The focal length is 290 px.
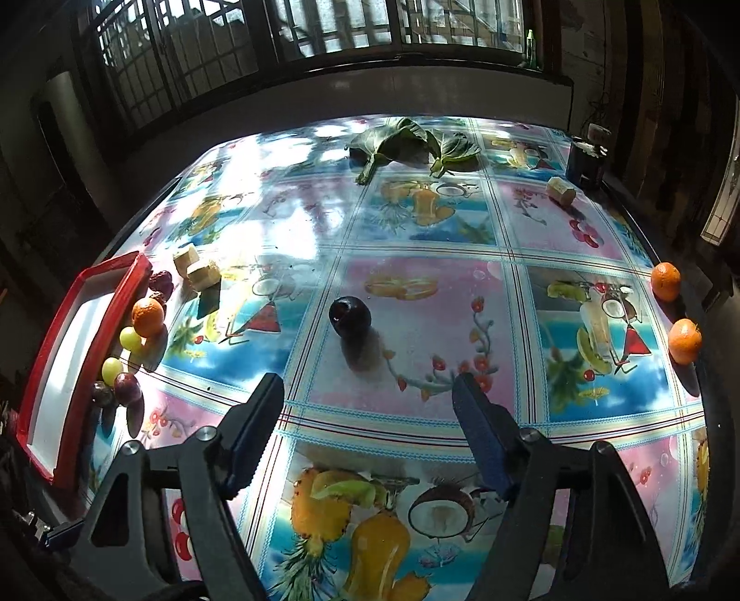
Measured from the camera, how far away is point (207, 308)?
227 millimetres

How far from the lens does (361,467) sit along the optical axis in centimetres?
13.6

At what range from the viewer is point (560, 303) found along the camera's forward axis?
0.592ft

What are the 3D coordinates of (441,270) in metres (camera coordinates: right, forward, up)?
(0.059, 0.217, 0.027)

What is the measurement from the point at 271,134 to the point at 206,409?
546mm

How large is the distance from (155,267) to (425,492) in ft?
1.238

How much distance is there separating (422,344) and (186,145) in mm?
1756

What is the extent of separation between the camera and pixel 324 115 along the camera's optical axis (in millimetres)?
1086

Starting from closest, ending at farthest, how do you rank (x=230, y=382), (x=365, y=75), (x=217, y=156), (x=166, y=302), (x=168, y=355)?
(x=230, y=382) → (x=168, y=355) → (x=166, y=302) → (x=217, y=156) → (x=365, y=75)

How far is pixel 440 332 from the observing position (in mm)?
183

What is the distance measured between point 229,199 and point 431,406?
38.4cm

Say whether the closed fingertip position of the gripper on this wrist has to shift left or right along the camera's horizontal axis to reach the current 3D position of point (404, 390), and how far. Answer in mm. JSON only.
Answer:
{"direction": "right", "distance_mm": 21}

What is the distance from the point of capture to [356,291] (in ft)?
0.702

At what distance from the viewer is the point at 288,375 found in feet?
0.582

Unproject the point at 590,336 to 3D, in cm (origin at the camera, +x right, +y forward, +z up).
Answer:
(16.1, 15.8, -2.3)

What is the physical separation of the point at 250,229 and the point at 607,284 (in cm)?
36.4

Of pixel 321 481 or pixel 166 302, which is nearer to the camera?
pixel 321 481

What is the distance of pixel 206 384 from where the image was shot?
17.9cm

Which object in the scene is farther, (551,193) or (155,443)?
(551,193)

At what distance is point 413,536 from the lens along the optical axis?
107 mm

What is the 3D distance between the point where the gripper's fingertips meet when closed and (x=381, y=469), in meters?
0.052

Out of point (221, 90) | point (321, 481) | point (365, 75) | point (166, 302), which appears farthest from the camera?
point (221, 90)

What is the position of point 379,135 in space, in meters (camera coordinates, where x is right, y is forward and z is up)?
(0.020, 0.398, 0.271)

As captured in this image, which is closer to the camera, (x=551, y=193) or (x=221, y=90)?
(x=551, y=193)

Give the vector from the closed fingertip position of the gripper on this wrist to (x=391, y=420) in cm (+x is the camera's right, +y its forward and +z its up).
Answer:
(1.3, 2.2, -2.9)

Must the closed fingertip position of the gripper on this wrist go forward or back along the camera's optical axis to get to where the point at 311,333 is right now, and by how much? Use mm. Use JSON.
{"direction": "forward", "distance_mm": 67}

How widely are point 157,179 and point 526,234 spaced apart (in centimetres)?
201.8
